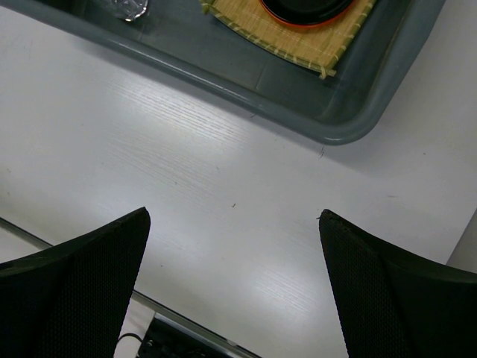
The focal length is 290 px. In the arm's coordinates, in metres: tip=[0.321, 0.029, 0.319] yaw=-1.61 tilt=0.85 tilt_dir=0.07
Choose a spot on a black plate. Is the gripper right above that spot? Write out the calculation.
Black plate: pixel (305, 13)
Spot straight below the gripper: (266, 183)
Gap right in the image ≈ 0.056 m
Gap up in the image ≈ 0.239 m
Image right, in the arm's axes = (cos(yaw), sin(yaw)) = (cos(-1.61), sin(-1.61)) = (-0.039, -0.999)
Image up, in the arm's axes = (-sin(yaw), cos(yaw)) = (0.999, -0.039)
Move = gap right · image right + gap up · image up = 0.056 · (-0.039, -0.999) + 0.239 · (0.999, -0.039) = (0.237, -0.065) m
Target = tip + move = (0.321, 0.029) + (0.237, -0.065) = (0.558, -0.036) m
Length of the move = √(0.237² + (-0.065)²) = 0.246 m
Lined up (within 0.02 m)? 0.246 ≥ 0.02, so no
